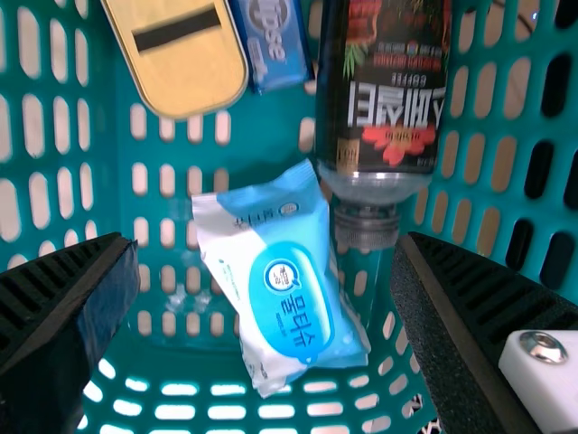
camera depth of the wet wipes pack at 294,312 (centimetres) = 21
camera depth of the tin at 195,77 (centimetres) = 18
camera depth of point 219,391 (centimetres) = 25
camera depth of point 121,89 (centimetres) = 21
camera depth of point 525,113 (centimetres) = 15
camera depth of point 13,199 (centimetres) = 15
